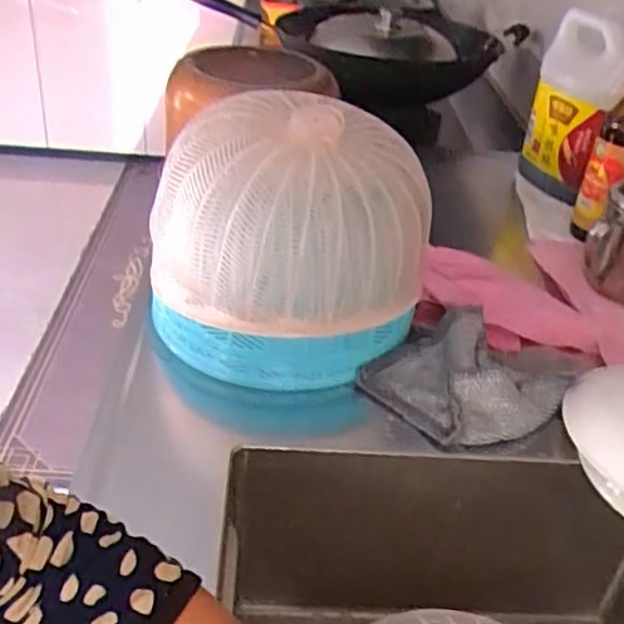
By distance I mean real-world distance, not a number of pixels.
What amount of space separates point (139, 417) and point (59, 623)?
432 mm

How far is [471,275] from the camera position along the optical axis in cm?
75.4

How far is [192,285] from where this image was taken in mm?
582

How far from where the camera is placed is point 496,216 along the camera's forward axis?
119.5 centimetres

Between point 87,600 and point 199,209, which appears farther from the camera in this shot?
point 199,209

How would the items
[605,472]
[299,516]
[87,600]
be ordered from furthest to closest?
[299,516] → [605,472] → [87,600]

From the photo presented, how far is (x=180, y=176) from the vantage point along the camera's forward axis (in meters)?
0.592

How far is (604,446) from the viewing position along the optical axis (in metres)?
0.556

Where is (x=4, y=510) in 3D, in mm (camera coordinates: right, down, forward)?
(-135, 87, 319)

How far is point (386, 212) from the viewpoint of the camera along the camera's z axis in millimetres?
576

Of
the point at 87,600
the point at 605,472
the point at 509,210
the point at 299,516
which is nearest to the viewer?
the point at 87,600

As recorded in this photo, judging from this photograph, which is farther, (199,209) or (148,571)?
(199,209)

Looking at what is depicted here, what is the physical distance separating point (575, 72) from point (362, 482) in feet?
2.132

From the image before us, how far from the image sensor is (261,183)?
1.827ft

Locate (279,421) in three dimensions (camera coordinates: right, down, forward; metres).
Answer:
(-0.029, 0.096, 0.637)

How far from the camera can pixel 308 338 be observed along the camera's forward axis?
22.90 inches

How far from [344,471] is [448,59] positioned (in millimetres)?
947

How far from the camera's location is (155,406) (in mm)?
744

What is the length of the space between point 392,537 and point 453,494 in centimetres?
7.1

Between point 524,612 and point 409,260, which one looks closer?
point 409,260

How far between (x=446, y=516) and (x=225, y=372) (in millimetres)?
225

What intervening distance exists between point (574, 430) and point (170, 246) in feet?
1.178

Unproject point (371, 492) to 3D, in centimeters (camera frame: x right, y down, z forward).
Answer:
(4.8, 14.7, 58.9)
